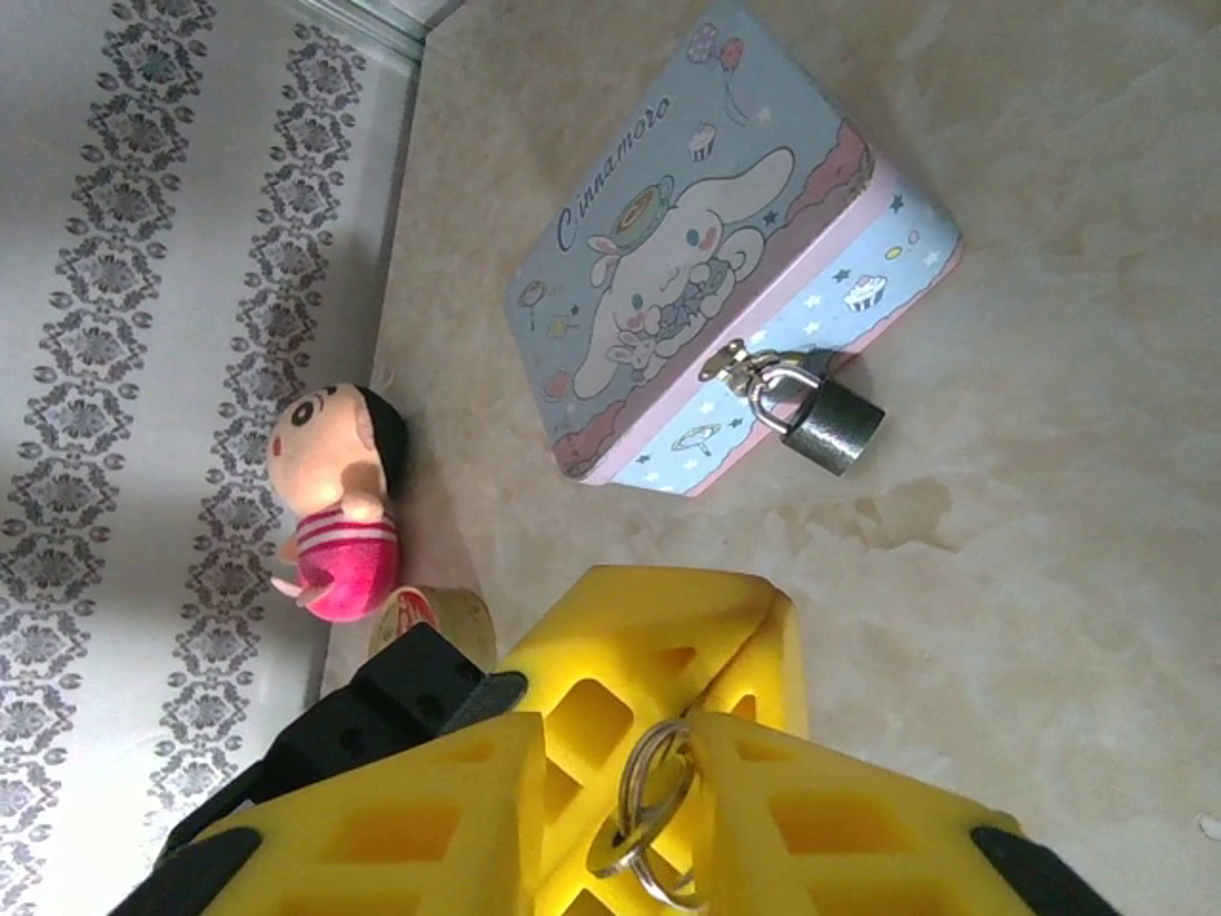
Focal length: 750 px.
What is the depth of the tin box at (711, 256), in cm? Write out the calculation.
True size ≈ 17.4 cm
Edge pixels: (542, 425), (849, 120)
Apparent size = √((849 - 542)² + (425 - 120)²) = 433 px
Depth = focal length × true size / apparent size = 750 × 17.4 / 433 = 30.1 cm
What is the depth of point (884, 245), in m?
0.26
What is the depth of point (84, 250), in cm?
58.9
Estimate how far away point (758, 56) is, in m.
0.28
